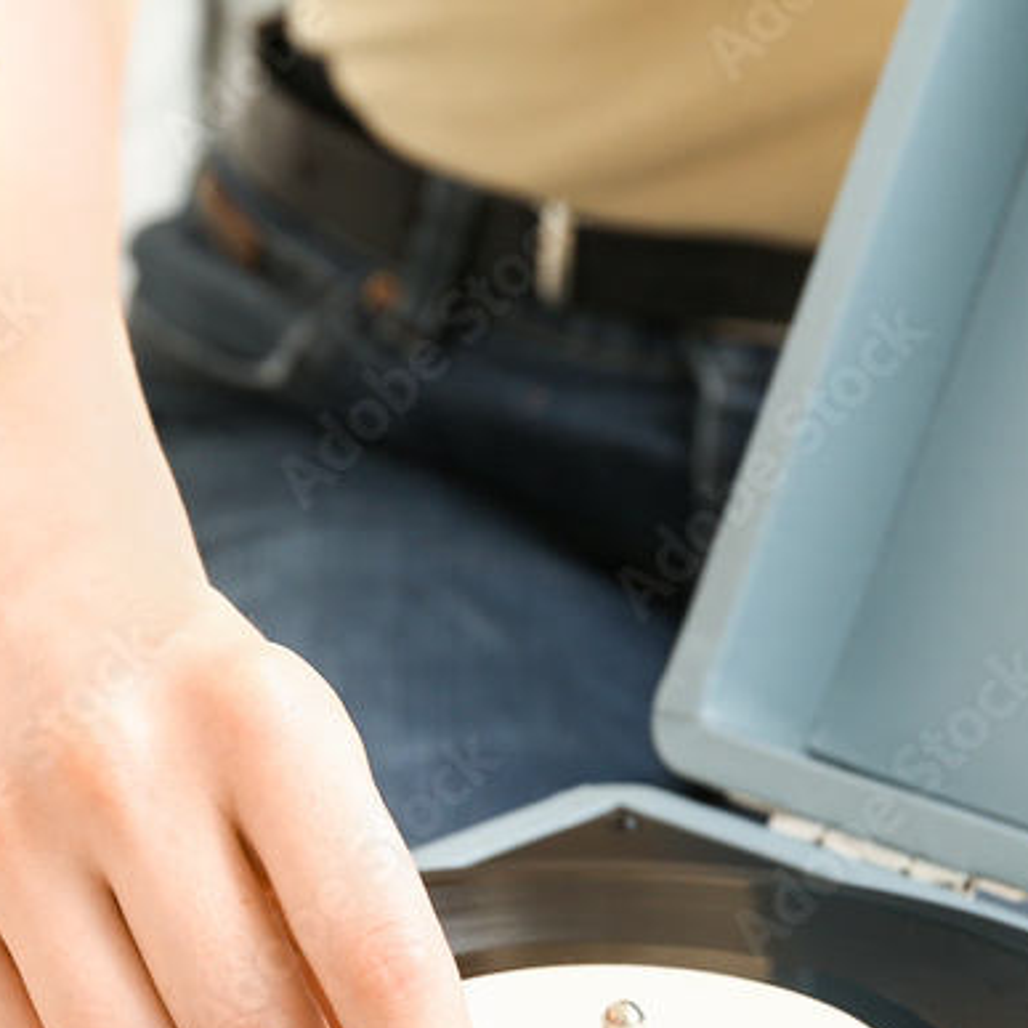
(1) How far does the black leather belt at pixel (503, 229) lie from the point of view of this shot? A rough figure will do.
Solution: 104 cm
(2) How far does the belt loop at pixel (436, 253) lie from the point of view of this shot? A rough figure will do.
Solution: 105 cm
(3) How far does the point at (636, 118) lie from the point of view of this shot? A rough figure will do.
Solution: 101 cm
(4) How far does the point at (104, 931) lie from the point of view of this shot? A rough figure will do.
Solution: 65 cm
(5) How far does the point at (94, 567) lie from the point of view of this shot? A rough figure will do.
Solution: 67 cm
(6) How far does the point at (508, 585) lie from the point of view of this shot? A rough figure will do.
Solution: 106 cm
